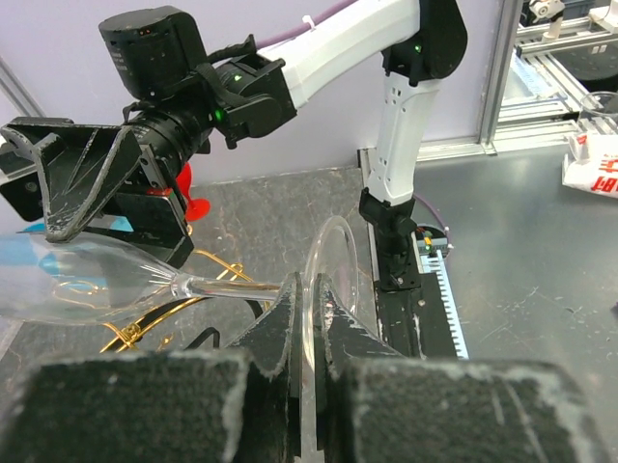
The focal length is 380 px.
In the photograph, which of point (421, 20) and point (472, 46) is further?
point (472, 46)

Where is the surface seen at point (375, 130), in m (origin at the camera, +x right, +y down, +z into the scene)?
(0.145, -0.242, 0.910)

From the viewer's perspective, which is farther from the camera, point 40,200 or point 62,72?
point 62,72

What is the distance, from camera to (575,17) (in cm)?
117.9

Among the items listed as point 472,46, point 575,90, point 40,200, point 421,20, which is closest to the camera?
point 40,200

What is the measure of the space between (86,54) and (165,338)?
598mm

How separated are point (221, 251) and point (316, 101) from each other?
0.395 metres

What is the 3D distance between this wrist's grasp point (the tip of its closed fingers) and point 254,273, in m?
0.604

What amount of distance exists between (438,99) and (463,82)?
0.061 meters

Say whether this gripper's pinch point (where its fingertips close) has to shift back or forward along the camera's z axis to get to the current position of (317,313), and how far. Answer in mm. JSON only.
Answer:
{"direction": "back", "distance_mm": 47}

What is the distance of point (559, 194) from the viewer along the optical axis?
2.447ft

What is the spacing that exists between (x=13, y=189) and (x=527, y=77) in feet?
3.987

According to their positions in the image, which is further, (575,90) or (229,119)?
(575,90)

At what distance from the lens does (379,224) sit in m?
0.619

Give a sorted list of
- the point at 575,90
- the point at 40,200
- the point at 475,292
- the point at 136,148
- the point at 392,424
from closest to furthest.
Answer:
the point at 392,424, the point at 136,148, the point at 40,200, the point at 475,292, the point at 575,90

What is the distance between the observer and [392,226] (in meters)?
0.611

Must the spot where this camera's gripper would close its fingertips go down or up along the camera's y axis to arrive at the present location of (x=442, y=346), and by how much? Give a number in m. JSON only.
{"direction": "down", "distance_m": 0.159}

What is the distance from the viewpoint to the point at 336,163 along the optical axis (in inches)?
38.61

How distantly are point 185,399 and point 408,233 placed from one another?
0.629 meters

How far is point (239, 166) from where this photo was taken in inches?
38.48

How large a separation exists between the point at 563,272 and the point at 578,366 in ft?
0.540

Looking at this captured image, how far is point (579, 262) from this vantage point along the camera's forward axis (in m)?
0.635

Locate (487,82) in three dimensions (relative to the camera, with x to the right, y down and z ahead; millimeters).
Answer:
(367, -317, 797)

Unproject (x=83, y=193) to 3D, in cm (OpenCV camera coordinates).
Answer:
(-13.0, -2.1, 21.0)

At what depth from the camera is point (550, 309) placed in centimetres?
58.9

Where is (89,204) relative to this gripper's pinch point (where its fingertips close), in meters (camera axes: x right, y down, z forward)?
(-0.121, -0.034, 0.055)

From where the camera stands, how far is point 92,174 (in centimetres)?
22.0
